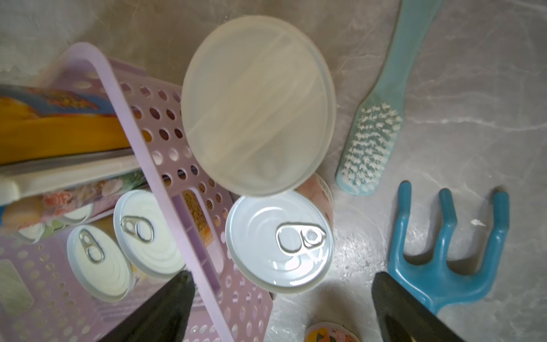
Question: Looking at the image, is the light blue brush at (373,118) situated on the gripper's left or right?
Answer: Right.

Question: Operator here: in the gripper camera, should I jog up or down to aim at the light blue brush at (373,118)?
Answer: Up.

Question: If I want the fingers aimed exactly at the plastic lid at (257,103), how do I shift them without going forward?
Answer: 0.4 in to the left, 2.9 in up.

Question: How far are the fingers' ends from the pink-label tin at (280,239)?
Answer: 1.6 in.

Question: After a 0.6 in push forward along its pointing axis, is the end effector still shy of the plastic lid at (257,103)?
Answer: Yes.

Question: What's the approach-axis offset to the light blue brush at (373,118) from the fingertips?
Answer: 3.2 in.

